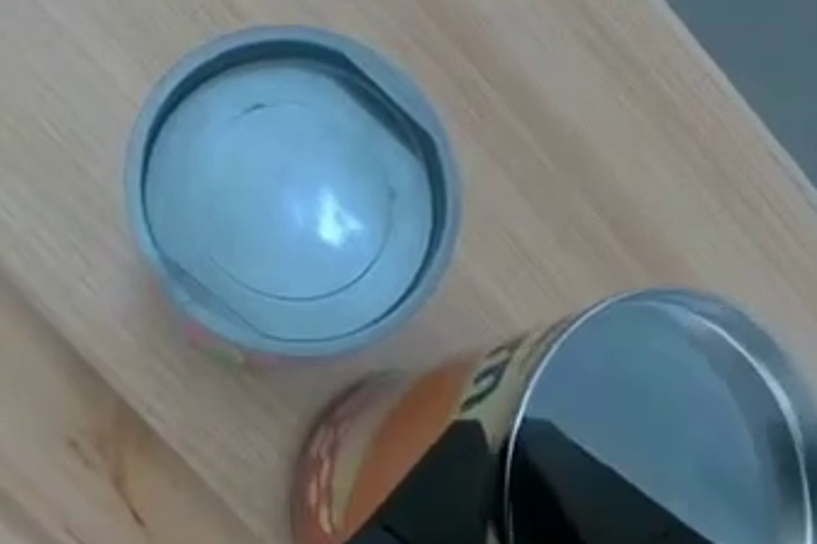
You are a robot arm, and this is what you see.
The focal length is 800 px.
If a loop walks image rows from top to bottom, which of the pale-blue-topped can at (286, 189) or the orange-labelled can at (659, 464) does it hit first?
the pale-blue-topped can
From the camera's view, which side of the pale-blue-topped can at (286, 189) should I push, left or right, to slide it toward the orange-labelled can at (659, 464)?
left
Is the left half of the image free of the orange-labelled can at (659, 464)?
yes
